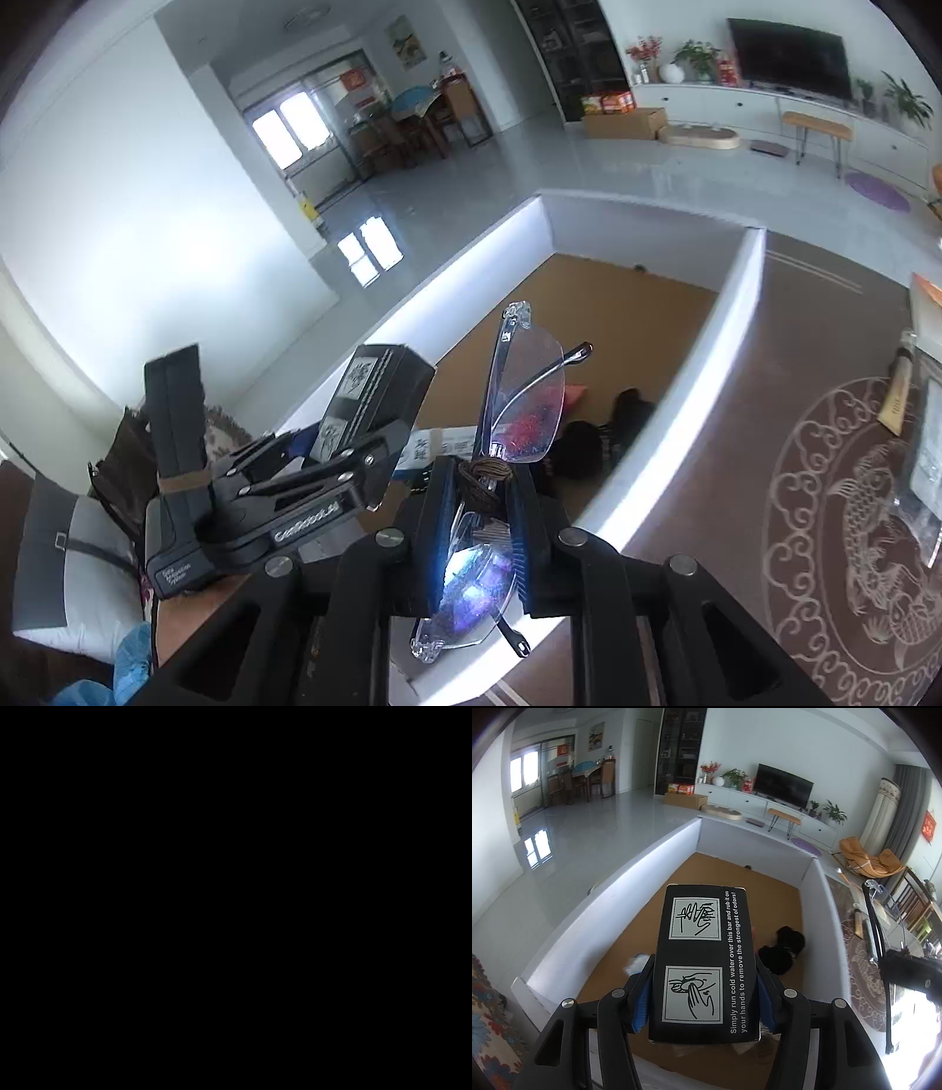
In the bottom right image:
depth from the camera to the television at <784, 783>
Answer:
Approximately 204.5 cm.
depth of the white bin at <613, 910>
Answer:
Approximately 20.9 cm.
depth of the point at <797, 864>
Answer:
Approximately 37.7 cm.
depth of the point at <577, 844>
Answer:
Approximately 159.8 cm.
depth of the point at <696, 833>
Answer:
Approximately 39.5 cm.
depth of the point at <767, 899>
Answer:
Approximately 36.3 cm.
